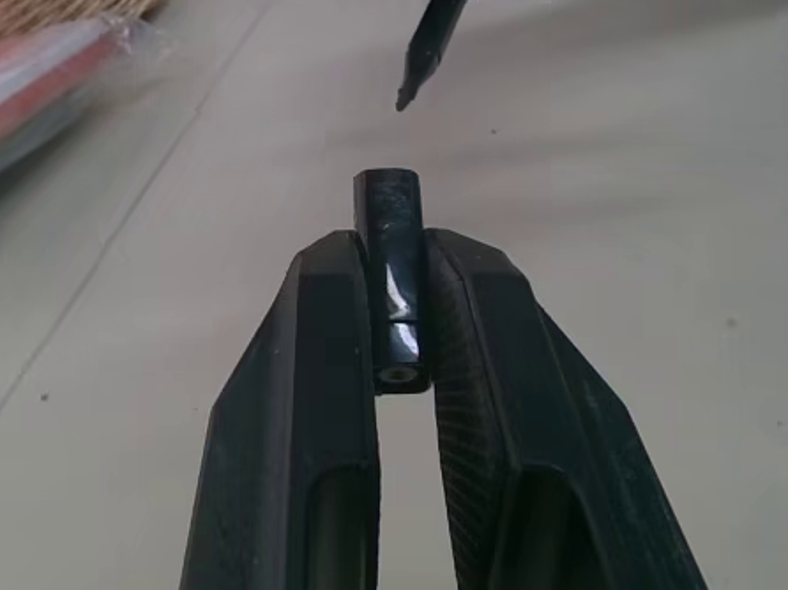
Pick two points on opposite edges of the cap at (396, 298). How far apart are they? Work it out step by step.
Physical size ≈ 3.2 cm
Endpoints: (383, 168), (407, 393)
Size in pixels = √((407 − 383)² + (393 − 168)²) = 226 px
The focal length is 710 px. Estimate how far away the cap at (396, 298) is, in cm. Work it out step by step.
Depth = focal length × physical size ÷ size in pixels = 710 × 3.2 ÷ 226 = 10.1 cm
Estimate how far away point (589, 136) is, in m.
0.253
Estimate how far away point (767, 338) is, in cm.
16.9
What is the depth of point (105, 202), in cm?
36.8
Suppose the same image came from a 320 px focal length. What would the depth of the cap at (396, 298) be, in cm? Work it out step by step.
Depth = focal length × physical size ÷ size in pixels = 320 × 3.2 ÷ 226 = 4.5 cm
